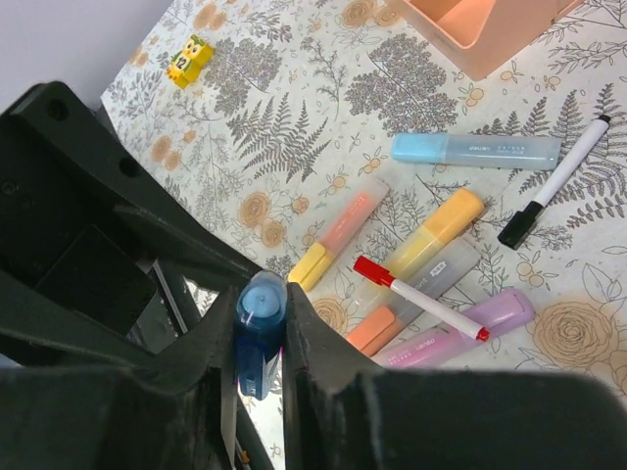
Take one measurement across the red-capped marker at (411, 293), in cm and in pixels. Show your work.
True size ≈ 10.3 cm
Opposite edges: (355, 261), (488, 337)
Apparent size = √((488 − 355)² + (337 − 261)²) = 153 px
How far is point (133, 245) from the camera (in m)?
0.19
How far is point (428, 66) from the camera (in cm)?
37.7
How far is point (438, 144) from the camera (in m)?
0.33
